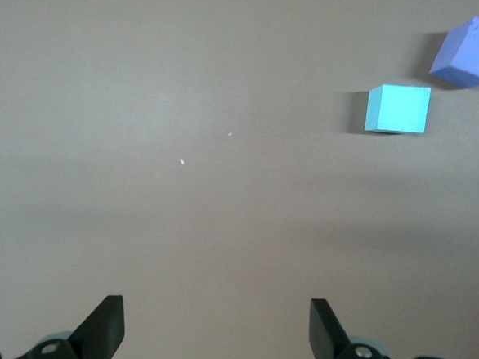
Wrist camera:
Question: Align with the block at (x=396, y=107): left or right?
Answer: Right

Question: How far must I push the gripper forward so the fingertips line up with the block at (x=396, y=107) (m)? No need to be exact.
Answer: 0.27 metres

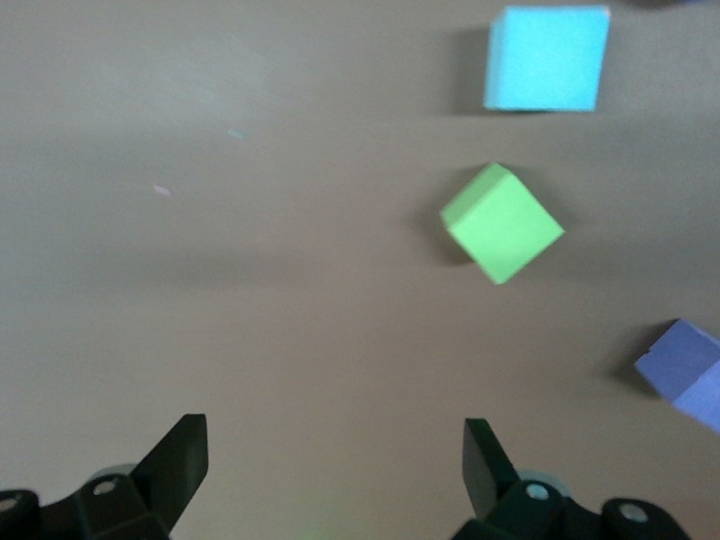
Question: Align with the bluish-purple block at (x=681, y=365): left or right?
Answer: Right

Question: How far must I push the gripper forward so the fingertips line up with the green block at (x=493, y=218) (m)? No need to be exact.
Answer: 0.16 metres

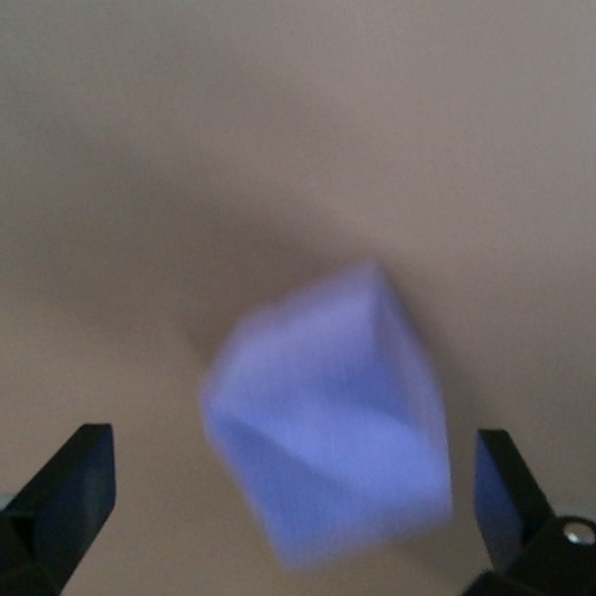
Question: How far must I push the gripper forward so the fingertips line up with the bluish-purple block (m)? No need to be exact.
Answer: 0.01 metres

